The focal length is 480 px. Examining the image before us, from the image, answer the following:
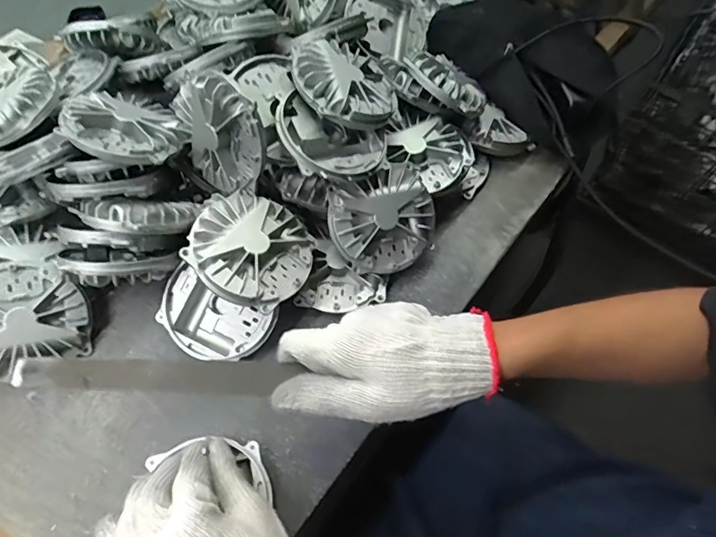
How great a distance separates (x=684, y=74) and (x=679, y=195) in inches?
14.91

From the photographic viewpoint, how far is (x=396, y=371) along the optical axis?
12.68 inches

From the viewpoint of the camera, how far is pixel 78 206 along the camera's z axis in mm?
456

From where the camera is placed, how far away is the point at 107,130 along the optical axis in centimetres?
45.7

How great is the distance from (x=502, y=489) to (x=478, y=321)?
262 mm

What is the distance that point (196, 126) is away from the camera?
1.481ft

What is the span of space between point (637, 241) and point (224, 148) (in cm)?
150.9

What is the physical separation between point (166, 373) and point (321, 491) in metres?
0.180

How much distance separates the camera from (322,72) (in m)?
0.453

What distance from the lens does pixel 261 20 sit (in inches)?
20.51

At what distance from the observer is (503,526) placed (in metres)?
0.498

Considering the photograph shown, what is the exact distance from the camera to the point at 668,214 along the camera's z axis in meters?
1.381

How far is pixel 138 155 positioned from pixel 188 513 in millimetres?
306

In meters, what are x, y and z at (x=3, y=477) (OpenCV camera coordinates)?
(-0.307, 0.181, 0.419)

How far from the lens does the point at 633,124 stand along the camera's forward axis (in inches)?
47.56

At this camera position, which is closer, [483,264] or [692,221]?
[483,264]

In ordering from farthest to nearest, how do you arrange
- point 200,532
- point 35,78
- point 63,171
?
point 35,78 > point 63,171 > point 200,532

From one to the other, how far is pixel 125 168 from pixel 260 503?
0.318 m

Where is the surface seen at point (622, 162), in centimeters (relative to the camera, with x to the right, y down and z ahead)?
(72.5, -29.1, 132.5)

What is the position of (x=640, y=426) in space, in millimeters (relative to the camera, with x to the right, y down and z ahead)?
(432, 242, 739)

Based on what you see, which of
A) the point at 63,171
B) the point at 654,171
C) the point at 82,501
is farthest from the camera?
the point at 654,171

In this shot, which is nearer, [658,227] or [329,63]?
[329,63]
